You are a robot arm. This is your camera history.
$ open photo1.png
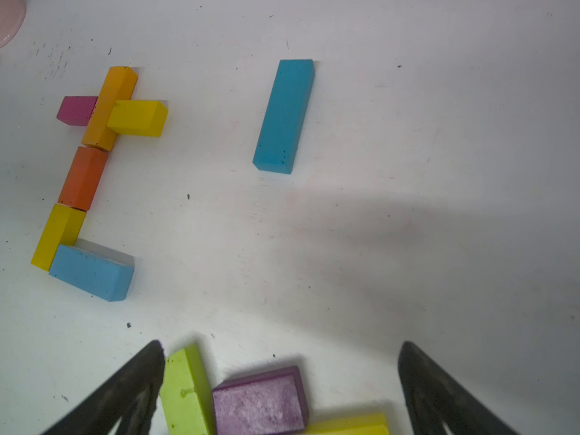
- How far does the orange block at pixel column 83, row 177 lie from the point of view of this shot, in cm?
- 24.7 centimetres
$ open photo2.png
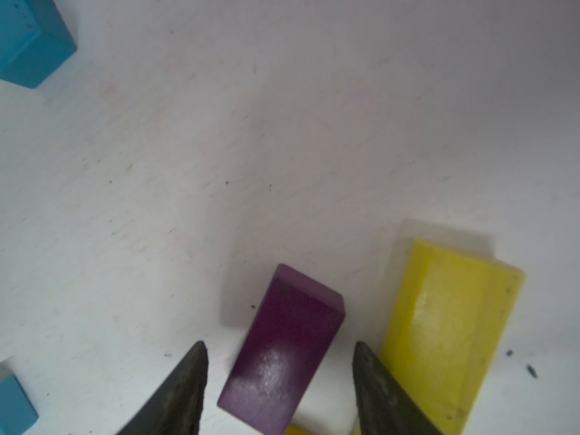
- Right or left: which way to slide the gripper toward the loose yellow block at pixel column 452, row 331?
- Right
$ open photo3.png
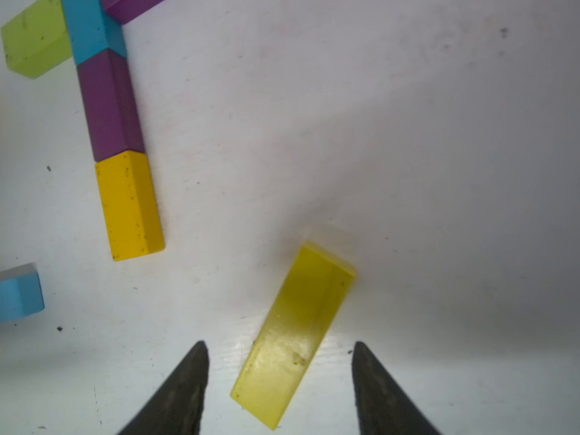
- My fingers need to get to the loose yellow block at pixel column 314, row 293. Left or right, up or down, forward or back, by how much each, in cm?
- Right: 1.8 centimetres, up: 0.3 centimetres and forward: 2.8 centimetres
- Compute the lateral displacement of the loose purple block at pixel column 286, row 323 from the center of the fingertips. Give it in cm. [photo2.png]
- Right: 0.4 centimetres
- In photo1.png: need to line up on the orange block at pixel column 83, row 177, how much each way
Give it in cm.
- Left: 19.6 centimetres and up: 1.0 centimetres
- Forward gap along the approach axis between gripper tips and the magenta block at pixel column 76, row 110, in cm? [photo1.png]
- 23.2 centimetres
